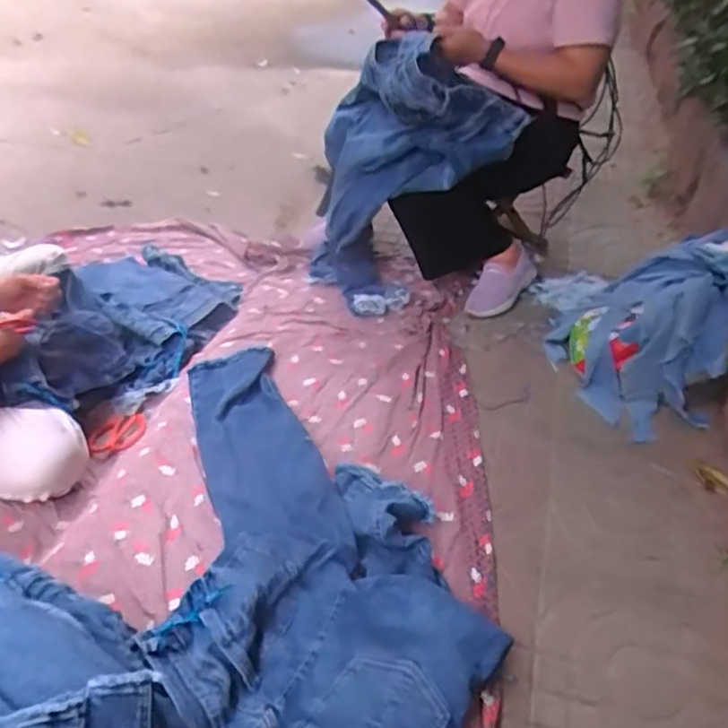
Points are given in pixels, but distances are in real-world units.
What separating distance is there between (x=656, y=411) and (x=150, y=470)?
37.27 inches

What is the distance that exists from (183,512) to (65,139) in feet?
5.834

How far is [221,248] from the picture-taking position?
6.235 ft

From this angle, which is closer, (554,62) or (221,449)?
(221,449)

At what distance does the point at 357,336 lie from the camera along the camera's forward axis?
1.438m

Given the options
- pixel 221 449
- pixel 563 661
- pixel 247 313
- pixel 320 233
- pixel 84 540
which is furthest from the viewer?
pixel 320 233

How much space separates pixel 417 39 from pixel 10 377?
112.0 cm

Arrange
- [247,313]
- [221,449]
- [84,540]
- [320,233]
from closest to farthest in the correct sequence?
[84,540] → [221,449] → [247,313] → [320,233]

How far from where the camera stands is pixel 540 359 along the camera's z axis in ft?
4.747

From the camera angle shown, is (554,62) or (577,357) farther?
(554,62)

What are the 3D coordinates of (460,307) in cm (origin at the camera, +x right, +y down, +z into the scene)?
(22.7, -13.4, 155.8)

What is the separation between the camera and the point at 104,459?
1217 mm

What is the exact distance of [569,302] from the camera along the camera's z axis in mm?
1616

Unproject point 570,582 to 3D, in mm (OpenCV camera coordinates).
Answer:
(305, 322, 977)

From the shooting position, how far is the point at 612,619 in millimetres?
932

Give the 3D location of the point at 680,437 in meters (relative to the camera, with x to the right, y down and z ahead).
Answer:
(0.591, 0.138, 1.235)

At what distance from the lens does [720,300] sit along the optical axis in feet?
4.080

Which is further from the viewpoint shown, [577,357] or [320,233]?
[320,233]

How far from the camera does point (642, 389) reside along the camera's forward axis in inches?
50.82

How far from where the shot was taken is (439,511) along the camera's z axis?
3.431 feet

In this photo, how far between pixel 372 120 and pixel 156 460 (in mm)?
854

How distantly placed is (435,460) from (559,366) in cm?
43.6

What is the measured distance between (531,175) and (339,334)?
0.638m
